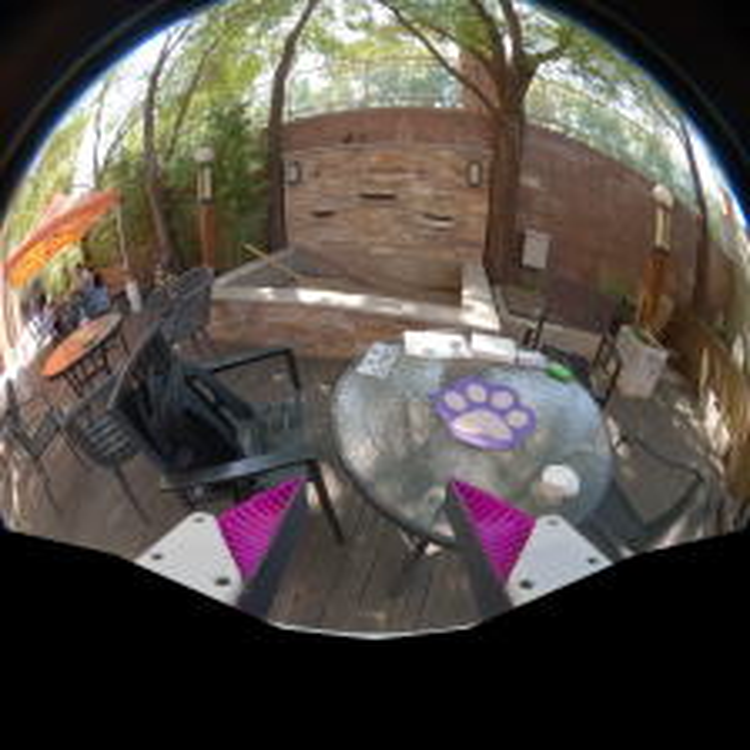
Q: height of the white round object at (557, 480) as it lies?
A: 2.8 centimeters
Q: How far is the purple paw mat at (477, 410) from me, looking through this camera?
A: 71.3 centimeters
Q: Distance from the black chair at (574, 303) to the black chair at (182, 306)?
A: 248.6 centimeters
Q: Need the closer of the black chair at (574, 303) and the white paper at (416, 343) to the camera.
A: The white paper
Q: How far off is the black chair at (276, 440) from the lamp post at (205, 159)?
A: 335.4 centimeters
